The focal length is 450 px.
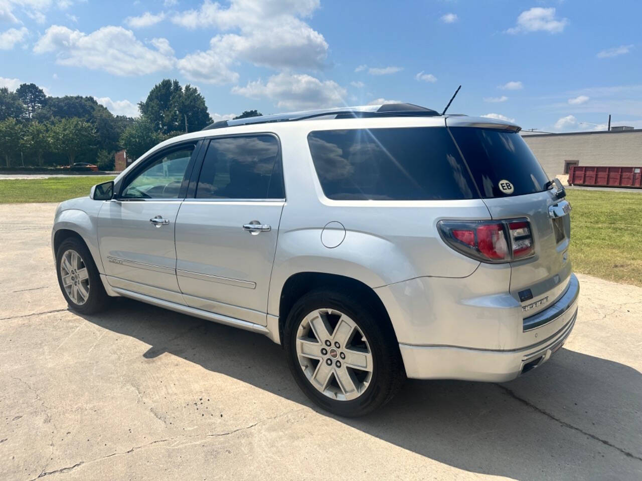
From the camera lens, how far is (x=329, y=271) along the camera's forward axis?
2729 mm

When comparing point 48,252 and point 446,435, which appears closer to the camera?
point 446,435

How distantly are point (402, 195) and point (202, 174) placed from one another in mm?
1826

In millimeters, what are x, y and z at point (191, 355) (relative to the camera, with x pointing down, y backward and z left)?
(988, -3811, 1104)

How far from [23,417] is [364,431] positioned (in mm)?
2192

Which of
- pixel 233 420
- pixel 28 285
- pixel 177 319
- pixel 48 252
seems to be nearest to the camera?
pixel 233 420

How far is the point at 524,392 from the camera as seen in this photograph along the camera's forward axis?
323 centimetres

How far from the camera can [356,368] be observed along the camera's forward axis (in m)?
2.73

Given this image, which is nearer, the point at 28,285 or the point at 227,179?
the point at 227,179

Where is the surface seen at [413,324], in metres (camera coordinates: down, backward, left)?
(0.47, -2.48, -0.51)

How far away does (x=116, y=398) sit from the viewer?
3.11 meters

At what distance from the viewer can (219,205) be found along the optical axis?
339cm

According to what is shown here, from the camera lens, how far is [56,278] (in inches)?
241

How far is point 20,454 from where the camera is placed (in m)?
2.53

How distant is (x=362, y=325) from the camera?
8.64 ft

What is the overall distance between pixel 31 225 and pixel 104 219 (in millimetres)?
8293

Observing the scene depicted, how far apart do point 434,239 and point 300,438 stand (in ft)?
4.70

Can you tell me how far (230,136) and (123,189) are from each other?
4.52 feet

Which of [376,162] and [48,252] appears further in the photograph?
[48,252]

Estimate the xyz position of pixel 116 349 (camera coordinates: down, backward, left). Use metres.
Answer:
(0.96, -3.91, 1.79)

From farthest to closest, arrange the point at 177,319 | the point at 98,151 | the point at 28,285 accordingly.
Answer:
the point at 98,151
the point at 28,285
the point at 177,319

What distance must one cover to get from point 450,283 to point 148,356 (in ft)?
8.77

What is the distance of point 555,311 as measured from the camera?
8.70 ft
